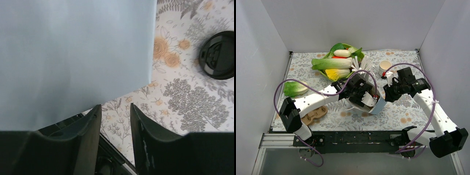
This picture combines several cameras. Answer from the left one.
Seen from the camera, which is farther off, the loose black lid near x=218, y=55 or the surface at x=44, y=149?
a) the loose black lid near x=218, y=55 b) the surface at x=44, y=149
a
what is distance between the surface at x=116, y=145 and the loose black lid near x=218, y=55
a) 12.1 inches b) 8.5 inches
a
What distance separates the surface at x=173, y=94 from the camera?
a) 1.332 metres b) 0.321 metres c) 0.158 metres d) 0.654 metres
b
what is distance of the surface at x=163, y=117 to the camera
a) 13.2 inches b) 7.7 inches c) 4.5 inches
a
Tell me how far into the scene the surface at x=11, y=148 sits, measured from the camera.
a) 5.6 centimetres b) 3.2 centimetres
b
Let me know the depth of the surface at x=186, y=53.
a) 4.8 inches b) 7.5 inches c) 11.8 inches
c
